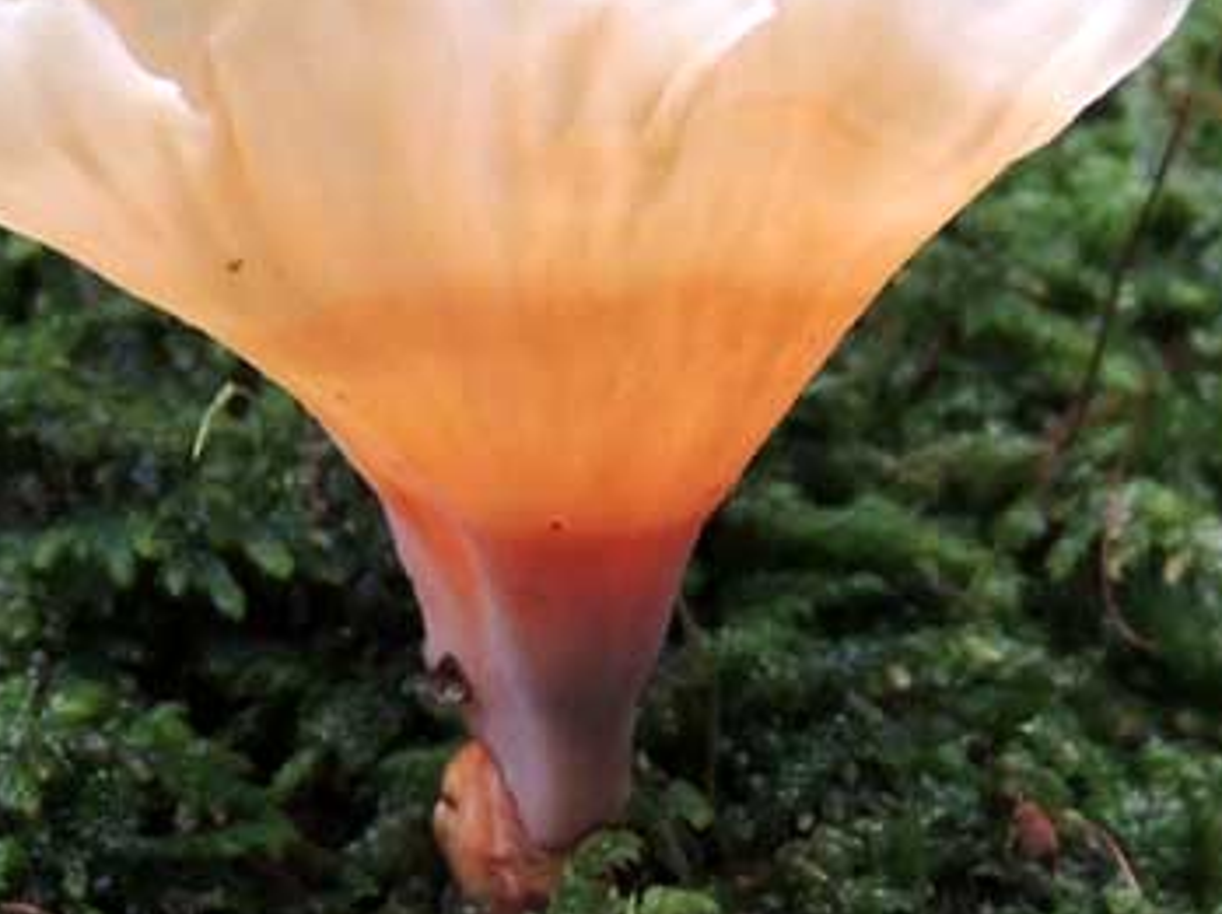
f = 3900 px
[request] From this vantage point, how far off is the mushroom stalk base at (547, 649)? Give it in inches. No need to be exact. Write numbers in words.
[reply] Six inches.
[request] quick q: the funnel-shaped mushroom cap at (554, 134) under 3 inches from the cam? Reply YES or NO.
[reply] NO.
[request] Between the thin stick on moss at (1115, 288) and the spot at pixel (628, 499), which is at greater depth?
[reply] The thin stick on moss at (1115, 288).
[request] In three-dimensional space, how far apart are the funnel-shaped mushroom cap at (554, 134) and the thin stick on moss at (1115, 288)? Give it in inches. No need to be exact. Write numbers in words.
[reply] Two inches.
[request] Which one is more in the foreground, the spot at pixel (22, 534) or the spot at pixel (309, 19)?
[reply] The spot at pixel (309, 19).
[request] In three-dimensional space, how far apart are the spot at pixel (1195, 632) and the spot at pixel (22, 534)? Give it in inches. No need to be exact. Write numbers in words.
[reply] Two inches.
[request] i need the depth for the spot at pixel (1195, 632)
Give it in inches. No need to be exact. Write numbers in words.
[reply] Seven inches.
